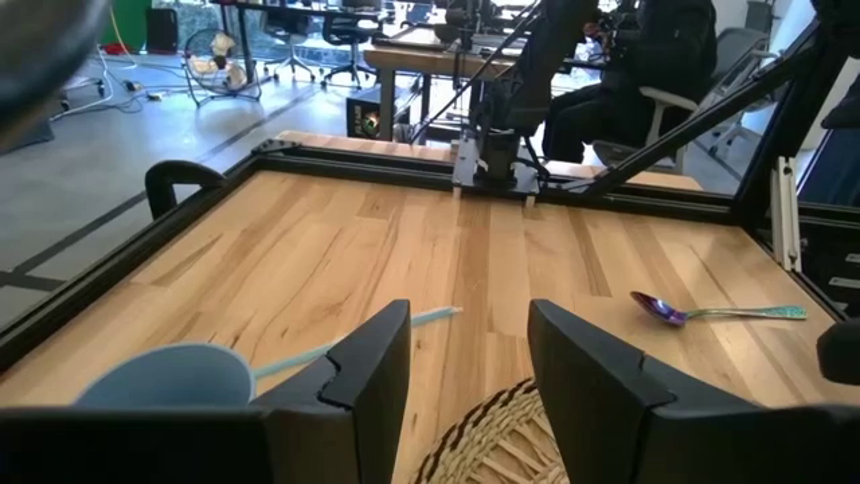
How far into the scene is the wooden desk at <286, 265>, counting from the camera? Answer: about 47.6 cm
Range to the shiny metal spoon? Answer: about 43.9 cm
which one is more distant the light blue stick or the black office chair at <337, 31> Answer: the black office chair
